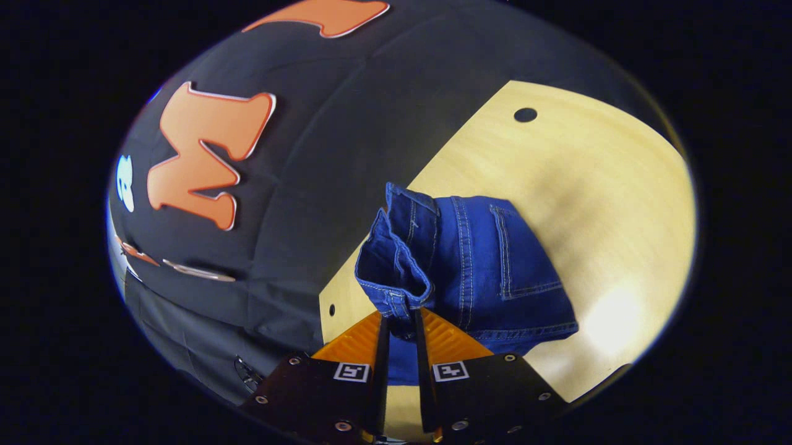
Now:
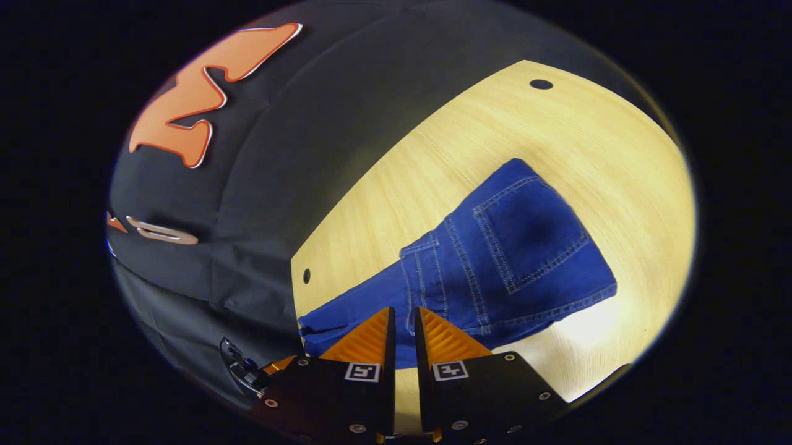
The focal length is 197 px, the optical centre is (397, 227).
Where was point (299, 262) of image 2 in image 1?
[326, 299]
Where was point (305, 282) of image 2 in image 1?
[331, 314]
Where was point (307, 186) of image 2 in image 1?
[327, 239]
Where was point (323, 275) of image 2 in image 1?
[345, 310]
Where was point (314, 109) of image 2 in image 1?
[319, 181]
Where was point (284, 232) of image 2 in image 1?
[312, 274]
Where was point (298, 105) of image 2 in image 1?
[305, 179]
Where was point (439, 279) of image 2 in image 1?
hidden
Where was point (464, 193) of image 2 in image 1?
hidden
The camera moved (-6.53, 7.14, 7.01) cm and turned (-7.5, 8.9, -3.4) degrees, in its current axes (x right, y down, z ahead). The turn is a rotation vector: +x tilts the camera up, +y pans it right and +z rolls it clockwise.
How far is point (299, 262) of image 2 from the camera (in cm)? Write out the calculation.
In image 1: (326, 299)
Lens distortion: too large to triangulate
Estimated depth ≈ 63.0 cm
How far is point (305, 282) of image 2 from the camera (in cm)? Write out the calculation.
In image 1: (331, 314)
Lens distortion: too large to triangulate
Estimated depth ≈ 56.1 cm
